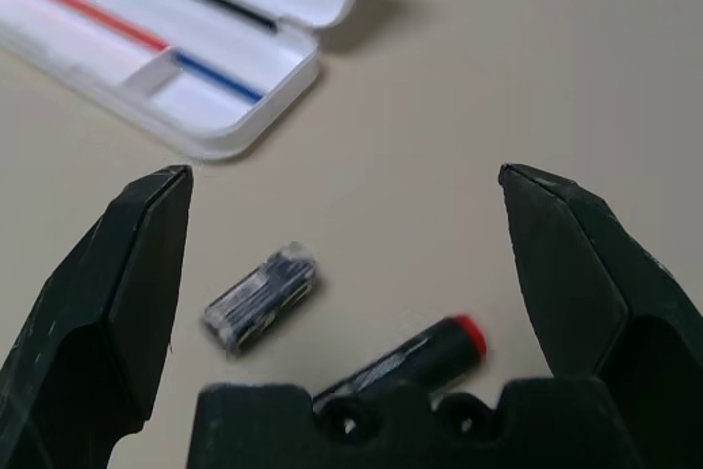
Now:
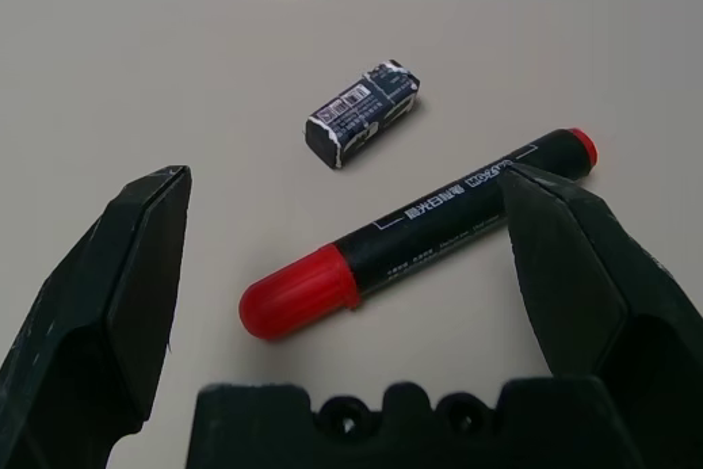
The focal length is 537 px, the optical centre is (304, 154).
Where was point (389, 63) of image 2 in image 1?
[287, 248]
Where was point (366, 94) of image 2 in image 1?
[259, 286]
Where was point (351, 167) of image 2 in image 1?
[250, 356]
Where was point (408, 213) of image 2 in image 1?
hidden
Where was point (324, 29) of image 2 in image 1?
[233, 203]
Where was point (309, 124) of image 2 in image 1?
[202, 321]
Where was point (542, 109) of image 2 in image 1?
[445, 286]
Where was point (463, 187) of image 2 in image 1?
[354, 393]
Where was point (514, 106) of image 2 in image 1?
[417, 284]
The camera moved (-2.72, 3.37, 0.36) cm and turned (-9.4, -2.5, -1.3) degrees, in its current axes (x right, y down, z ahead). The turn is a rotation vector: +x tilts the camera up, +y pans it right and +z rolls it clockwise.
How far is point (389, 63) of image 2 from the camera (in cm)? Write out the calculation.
In image 1: (287, 248)
Lens distortion: small
Corrected for the turn = (287, 248) rotated by (9.4, 2.5, 1.3) degrees = (309, 159)
Disparity in y = 159 - 63 = 96 px
Pixels from centre = 159 - 154 = 5 px
Depth = (focal length * move down - pixels from centre * move ahead) / disparity = (537 * 3.37 - 5 * 0.36) / 96 = (1809.69 - 1.8) / 96 = 1807.89 / 96 = 18.8 cm
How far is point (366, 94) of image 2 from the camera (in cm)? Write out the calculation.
In image 1: (259, 286)
Lens distortion: small
Corrected for the turn = (259, 286) rotated by (9.4, 2.5, 1.3) degrees = (282, 194)
Disparity in y = 194 - 94 = 100 px
Pixels from centre = 194 - 154 = 40 px
Depth = (focal length * move down - pixels from centre * move ahead) / disparity = (537 * 3.37 - 40 * 0.36) / 100 = (1809.69 - 14.4) / 100 = 1795.29 / 100 = 18.0 cm
